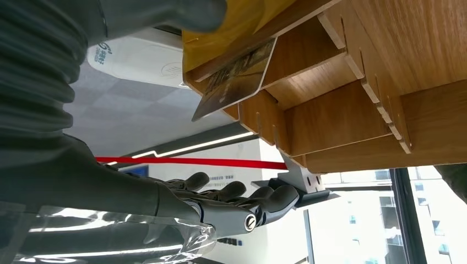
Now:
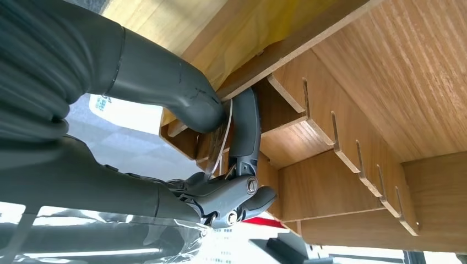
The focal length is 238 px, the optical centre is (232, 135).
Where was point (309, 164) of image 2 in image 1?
[318, 102]
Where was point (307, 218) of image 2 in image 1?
[316, 150]
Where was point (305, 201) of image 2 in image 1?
[315, 136]
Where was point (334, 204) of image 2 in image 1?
[341, 136]
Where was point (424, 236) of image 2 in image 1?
[416, 154]
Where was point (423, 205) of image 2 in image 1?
[418, 130]
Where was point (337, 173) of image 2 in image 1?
[344, 109]
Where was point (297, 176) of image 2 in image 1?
[306, 115]
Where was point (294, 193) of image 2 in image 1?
[305, 130]
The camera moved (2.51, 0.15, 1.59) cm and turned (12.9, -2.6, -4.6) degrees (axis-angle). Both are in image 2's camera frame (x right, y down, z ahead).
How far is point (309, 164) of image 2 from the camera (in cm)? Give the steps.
Same point in image 1: (318, 102)
Lens distortion: small
With the camera's turn undone = (318, 102) rotated by (-12.9, 2.6, 4.6) degrees = (330, 163)
Parallax in x = 330 − 309 = 21 px
Pixels from centre = 330 − 232 = 98 px
Depth = (focal length × move right − pixels from centre × move ahead) / parallax = (238 × 2.51 − 98 × 1.59) / 21 = (597.38 − 155.82) / 21 = 441.56 / 21 = 21.0 cm
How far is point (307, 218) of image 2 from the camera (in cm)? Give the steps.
Same point in image 1: (316, 150)
Lens distortion: small
With the camera's turn undone = (316, 150) rotated by (-12.9, 2.6, 4.6) degrees = (329, 214)
Parallax in x = 329 − 307 = 22 px
Pixels from centre = 329 − 232 = 97 px
Depth = (focal length × move right − pixels from centre × move ahead) / parallax = (238 × 2.51 − 97 × 1.59) / 22 = (597.38 − 154.23) / 22 = 443.15 / 22 = 20.1 cm
